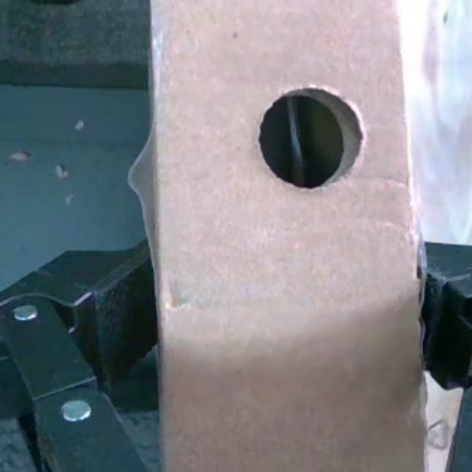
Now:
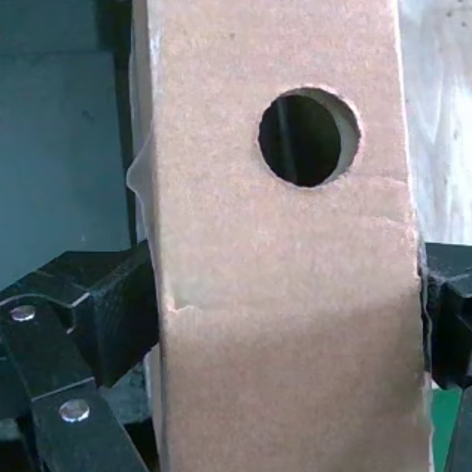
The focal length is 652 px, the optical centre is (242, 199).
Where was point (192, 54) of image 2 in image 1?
moved
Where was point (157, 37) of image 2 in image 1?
moved
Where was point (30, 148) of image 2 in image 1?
[96, 222]
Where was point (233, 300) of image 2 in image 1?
moved
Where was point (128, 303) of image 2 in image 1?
on the gripper
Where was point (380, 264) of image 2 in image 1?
moved
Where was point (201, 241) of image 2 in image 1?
moved
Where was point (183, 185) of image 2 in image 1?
moved
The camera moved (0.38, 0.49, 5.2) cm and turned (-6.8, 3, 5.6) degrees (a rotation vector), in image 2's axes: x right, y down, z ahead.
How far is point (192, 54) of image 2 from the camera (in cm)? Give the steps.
Same point in image 1: it moved, so can't triangulate
Depth by eye ≈ 12.2 cm
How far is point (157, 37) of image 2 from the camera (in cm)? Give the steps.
Same point in image 1: it moved, so can't triangulate
Depth by eye ≈ 12.1 cm
